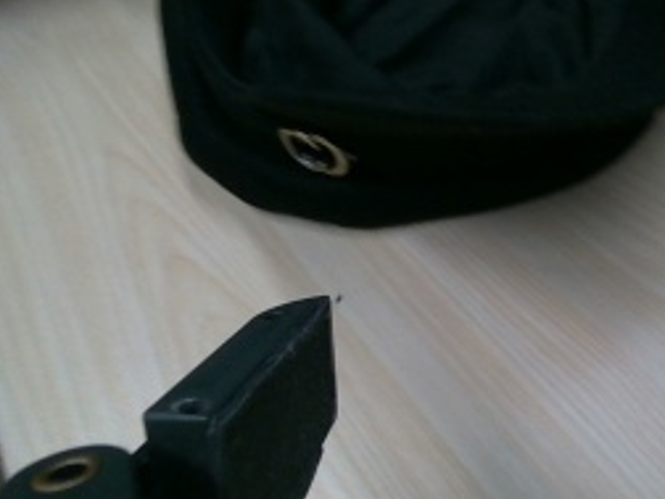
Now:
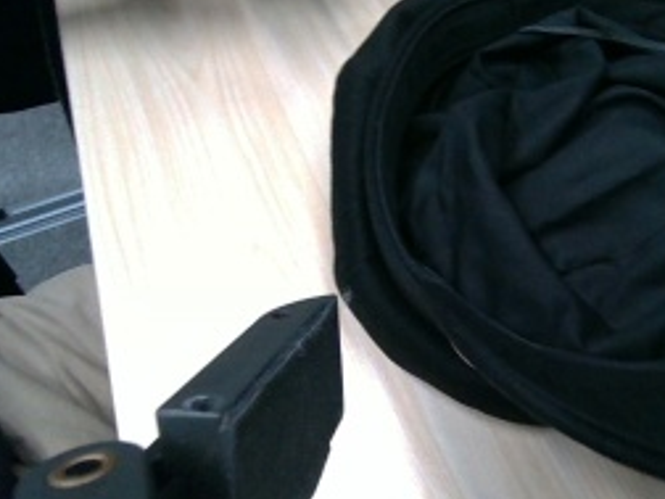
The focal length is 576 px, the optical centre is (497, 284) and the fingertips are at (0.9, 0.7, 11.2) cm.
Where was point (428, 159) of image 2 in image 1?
[256, 21]
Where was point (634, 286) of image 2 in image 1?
[470, 92]
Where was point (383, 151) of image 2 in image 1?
[205, 11]
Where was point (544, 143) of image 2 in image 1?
out of view
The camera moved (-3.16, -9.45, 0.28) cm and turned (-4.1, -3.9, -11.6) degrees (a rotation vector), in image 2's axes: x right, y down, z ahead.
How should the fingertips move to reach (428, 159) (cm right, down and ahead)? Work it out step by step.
Match in image 1: (256, 21)
Lens distortion: small
Without the rotation = (256, 21) rotated by (4.1, 3.9, 11.6) degrees = (355, -64)
Parallax in y = -64 - 159 = -223 px
Pixels from centre = -64 - 284 = -348 px
Depth = (focal length * move down - pixels from centre * move ahead) / parallax = (576 * (-9.45) - (-348) * 0.28) / (-223) = (-5443.2 - (-97.44)) / (-223) = -5345.76 / (-223) = 24.0 cm
Right of the camera = (x - centre x) * depth / focal length = (428 - 497) * 24.0 / 576 = -2.9 cm
Down from the camera = (y - centre y) * depth / focal length = (159 - 284) * 24.0 / 576 = -5.2 cm
Offset = (right, down, depth) - fingertips = (-2.9, -5.2, 24.0) - (0.9, 0.7, 11.2) = (-3.8, -5.9, 12.8) cm
Between the fingers? no
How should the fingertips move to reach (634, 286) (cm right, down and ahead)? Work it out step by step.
Match in image 1: (470, 92)
Lens distortion: small
Without the rotation = (470, 92) rotated by (4.1, 3.9, 11.6) degrees = (553, 47)
Parallax in y = 47 - 286 = -239 px
Pixels from centre = 47 - 284 = -237 px
Depth = (focal length * move down - pixels from centre * move ahead) / parallax = (576 * (-9.45) - (-237) * 0.28) / (-239) = (-5443.2 - (-66.36)) / (-239) = -5376.84 / (-239) = 22.5 cm
Right of the camera = (x - centre x) * depth / focal length = (634 - 497) * 22.5 / 576 = 5.4 cm
Down from the camera = (y - centre y) * depth / focal length = (286 - 284) * 22.5 / 576 = 0.1 cm
Offset = (right, down, depth) - fingertips = (5.4, 0.1, 22.5) - (0.9, 0.7, 11.2) = (4.5, -0.6, 11.3) cm
Between the fingers? no
